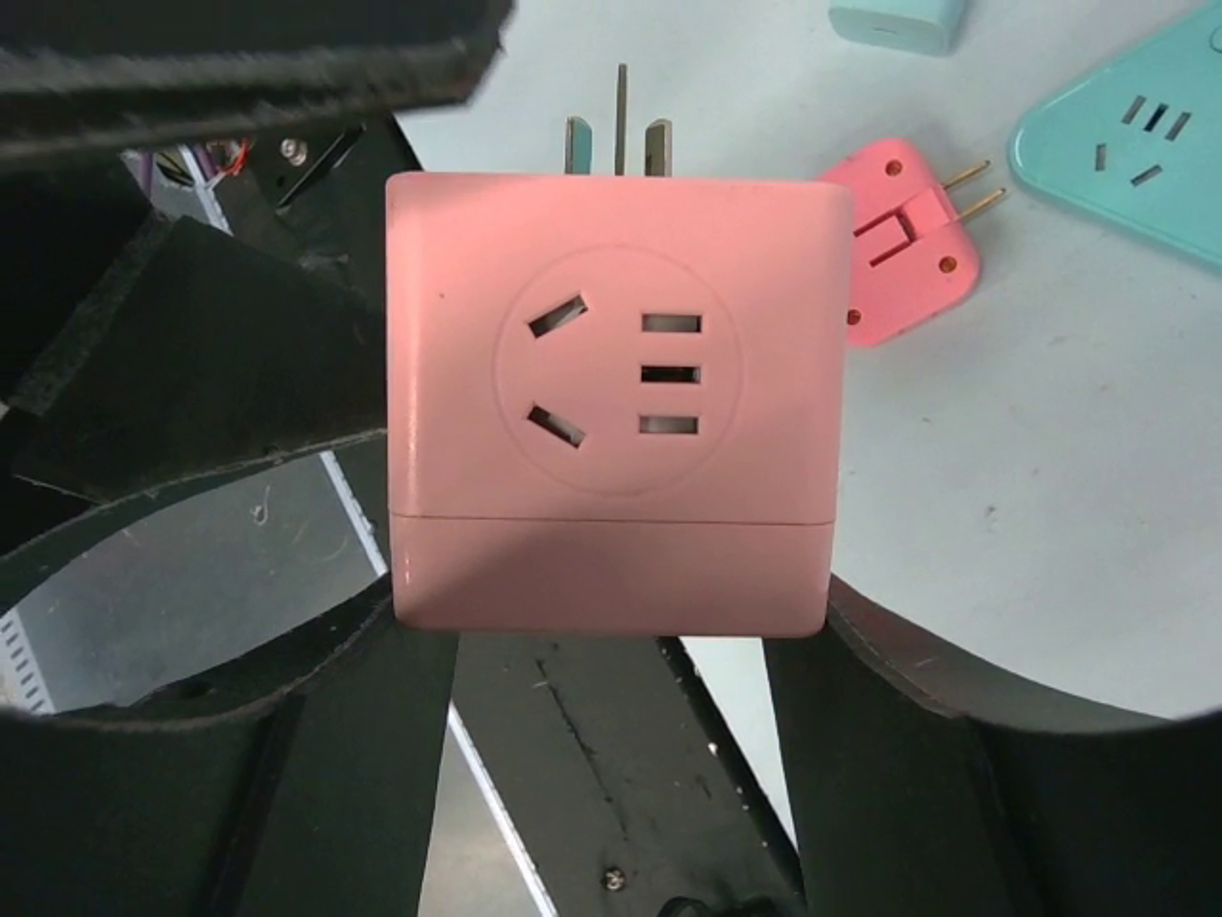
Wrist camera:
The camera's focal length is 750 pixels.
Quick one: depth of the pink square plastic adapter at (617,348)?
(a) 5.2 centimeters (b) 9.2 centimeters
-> (b)
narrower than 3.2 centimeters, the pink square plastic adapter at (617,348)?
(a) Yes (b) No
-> (b)
